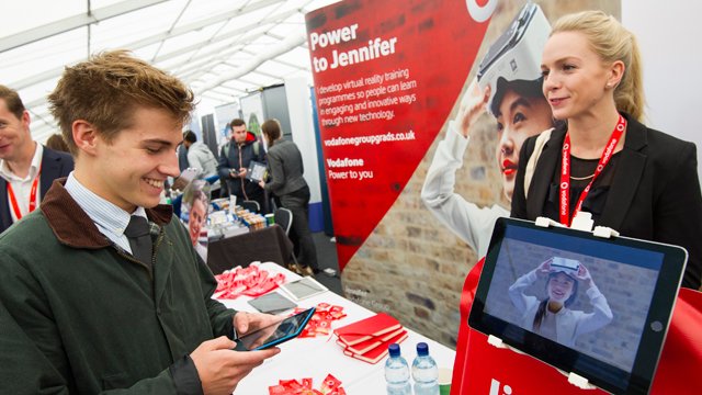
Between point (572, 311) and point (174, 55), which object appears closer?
point (572, 311)

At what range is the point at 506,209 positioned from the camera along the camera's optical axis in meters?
2.35

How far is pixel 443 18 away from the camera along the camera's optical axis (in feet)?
7.95

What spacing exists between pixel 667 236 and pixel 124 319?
5.08ft

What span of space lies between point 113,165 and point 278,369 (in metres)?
1.04

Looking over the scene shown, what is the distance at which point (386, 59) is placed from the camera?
110 inches

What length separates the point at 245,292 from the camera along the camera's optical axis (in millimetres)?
2551

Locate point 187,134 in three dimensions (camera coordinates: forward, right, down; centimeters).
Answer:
(712, -281, -108)

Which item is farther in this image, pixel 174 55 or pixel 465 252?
pixel 174 55

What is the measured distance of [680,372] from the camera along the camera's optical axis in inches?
24.3

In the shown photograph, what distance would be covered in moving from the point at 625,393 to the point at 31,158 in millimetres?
2729

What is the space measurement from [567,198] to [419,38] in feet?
5.11

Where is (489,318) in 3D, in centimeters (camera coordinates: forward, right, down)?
(81, 27, 24)

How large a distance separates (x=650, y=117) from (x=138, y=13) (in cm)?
569

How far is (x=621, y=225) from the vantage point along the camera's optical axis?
4.18ft

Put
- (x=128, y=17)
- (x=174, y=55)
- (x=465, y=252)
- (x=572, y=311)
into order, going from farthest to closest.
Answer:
(x=174, y=55) → (x=128, y=17) → (x=465, y=252) → (x=572, y=311)

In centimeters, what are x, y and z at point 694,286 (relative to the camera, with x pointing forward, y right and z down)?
(127, 105, 27)

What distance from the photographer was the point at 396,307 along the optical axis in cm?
326

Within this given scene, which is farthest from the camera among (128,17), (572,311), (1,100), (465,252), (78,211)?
(128,17)

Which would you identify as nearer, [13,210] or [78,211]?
[78,211]

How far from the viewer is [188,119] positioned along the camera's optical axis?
1.17 metres

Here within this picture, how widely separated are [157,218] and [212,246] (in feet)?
8.14

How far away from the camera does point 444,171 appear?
2631 mm
